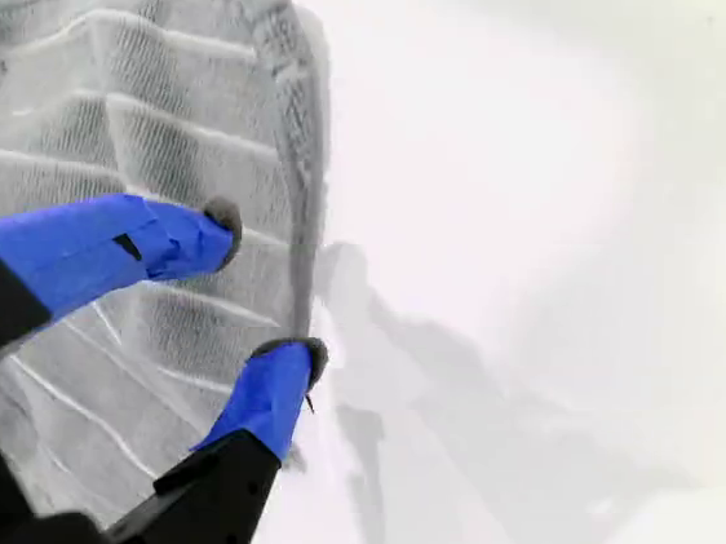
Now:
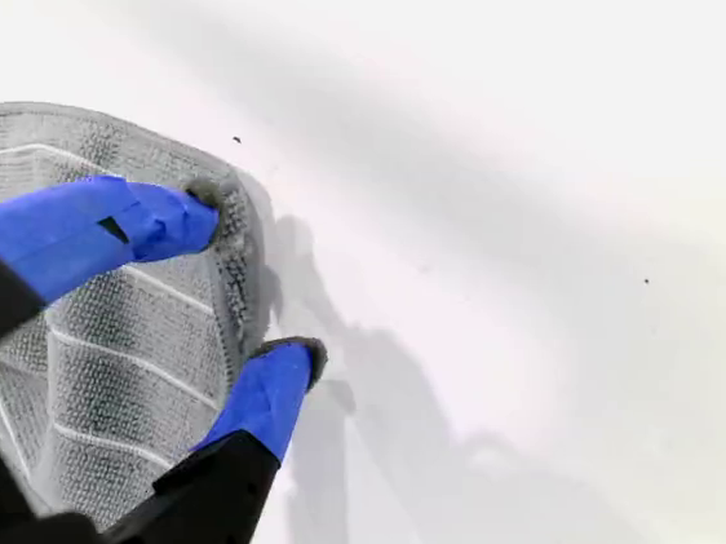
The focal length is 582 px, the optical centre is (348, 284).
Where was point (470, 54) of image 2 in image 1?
out of view
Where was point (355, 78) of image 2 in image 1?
out of view
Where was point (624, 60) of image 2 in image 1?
out of view
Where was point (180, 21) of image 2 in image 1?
out of view
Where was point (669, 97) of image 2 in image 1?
out of view
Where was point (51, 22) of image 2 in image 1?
out of view
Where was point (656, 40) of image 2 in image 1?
out of view
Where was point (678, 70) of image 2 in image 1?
out of view
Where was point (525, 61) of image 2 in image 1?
out of view
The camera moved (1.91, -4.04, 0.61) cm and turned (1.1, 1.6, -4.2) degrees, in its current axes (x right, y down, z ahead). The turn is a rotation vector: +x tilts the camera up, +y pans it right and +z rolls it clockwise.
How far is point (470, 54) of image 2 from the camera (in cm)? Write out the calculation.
Match in image 1: out of view, so can't triangulate
Depth by eye ≈ 14.2 cm
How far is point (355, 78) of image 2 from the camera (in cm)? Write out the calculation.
Match in image 1: out of view, so can't triangulate
Depth by eye ≈ 15.2 cm
